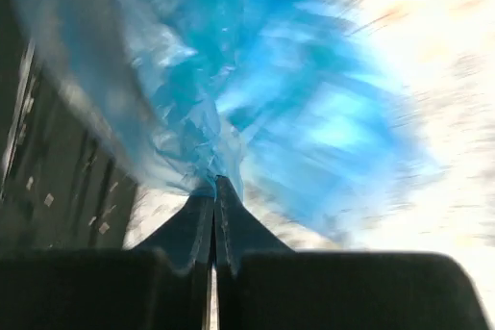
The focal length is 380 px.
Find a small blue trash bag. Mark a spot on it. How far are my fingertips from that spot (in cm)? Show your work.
Where the fingertips would meet: at (215, 184), depth ≈ 14.9 cm
Small blue trash bag: at (191, 25), depth ≈ 24.6 cm
Forward = object depth − fingertip depth = 24.6 − 14.9 = 9.7 cm
Right of the fingertips ≈ -1.6 cm
Down from the fingertips ≈ -9.1 cm
Total distance = √(forward² + right² + down²) = √(9.7² + (-1.6)² + (-9.1)²) = 13.4 cm
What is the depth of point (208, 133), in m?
0.244
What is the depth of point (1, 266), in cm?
3.3
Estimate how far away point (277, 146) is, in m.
0.259
